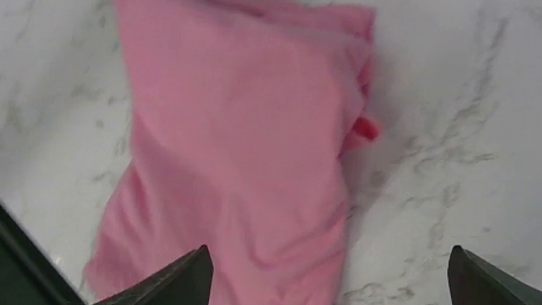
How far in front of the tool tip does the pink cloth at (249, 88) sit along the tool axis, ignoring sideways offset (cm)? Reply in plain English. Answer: I'd say 21.4cm.
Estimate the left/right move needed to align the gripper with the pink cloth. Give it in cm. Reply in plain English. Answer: Just about 6.2cm left.
